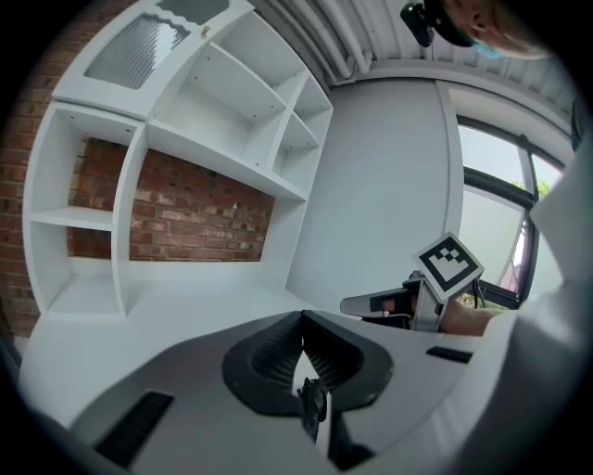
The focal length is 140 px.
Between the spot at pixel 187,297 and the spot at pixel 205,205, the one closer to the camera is the spot at pixel 187,297.
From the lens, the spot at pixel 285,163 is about 0.806 metres away.
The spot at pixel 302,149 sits 0.741 metres from the camera.
